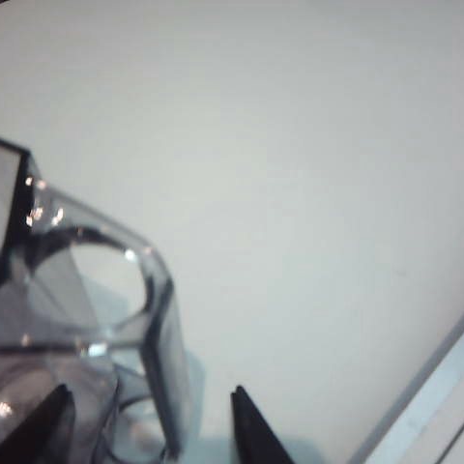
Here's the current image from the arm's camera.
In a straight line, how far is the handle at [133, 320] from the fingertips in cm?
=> It measures 9.6 cm.
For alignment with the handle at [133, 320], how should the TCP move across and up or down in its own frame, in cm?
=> The gripper should go 1.9 cm to the left and 5.1 cm down.
